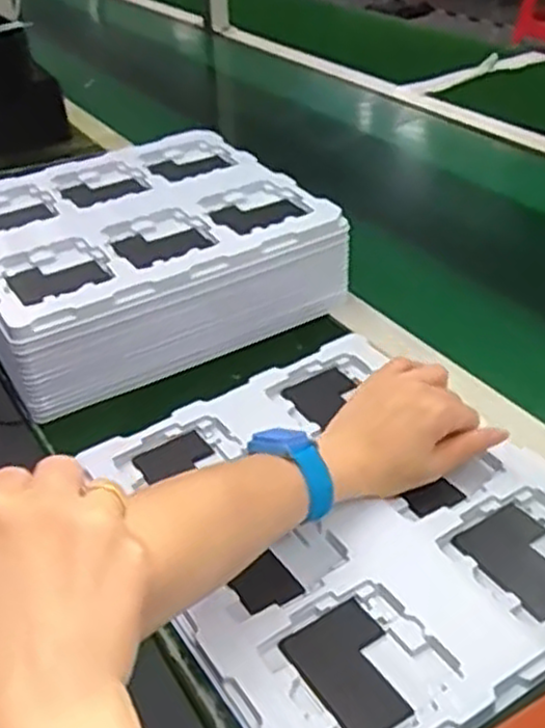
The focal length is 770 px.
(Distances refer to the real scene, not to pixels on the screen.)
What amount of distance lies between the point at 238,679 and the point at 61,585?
0.722 ft

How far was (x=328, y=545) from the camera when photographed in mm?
512

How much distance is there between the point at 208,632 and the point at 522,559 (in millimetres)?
206

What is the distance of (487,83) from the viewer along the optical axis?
1.321 meters

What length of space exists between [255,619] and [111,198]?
0.469 meters

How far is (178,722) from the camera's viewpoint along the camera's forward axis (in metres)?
0.429

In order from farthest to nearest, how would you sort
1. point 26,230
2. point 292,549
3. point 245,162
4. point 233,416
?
point 245,162 > point 26,230 > point 233,416 > point 292,549

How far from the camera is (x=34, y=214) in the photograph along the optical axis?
746 mm

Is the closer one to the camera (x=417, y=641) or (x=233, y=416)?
(x=417, y=641)

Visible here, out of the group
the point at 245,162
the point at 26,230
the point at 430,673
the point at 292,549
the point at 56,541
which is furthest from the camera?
the point at 245,162

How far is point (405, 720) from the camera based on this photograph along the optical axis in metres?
0.417

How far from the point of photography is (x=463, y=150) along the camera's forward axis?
167.2cm

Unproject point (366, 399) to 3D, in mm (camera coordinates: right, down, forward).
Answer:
(65, 25, 545)

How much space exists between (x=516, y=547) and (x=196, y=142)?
565 millimetres

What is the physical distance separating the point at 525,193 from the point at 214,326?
3.652 ft

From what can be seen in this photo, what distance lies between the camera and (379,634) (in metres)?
0.460

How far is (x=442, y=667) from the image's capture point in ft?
1.434

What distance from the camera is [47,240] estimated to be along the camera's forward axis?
70.0 cm

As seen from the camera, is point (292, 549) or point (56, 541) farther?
point (292, 549)

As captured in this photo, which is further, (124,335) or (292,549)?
(124,335)

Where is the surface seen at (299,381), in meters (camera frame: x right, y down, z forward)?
(0.022, 0.015, 0.657)

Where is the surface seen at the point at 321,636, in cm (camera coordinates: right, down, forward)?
(2.9, 16.5, 46.2)

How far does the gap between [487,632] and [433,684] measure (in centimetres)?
4.7
